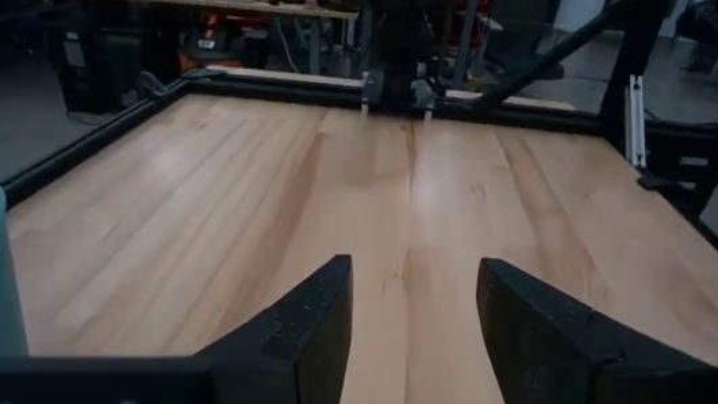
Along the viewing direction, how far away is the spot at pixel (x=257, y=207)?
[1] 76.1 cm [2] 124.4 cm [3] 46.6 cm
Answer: [3] 46.6 cm
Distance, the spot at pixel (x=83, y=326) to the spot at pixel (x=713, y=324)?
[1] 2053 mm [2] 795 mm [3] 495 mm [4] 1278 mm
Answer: [3] 495 mm
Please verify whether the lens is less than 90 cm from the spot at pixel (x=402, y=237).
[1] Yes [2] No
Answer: [1] Yes
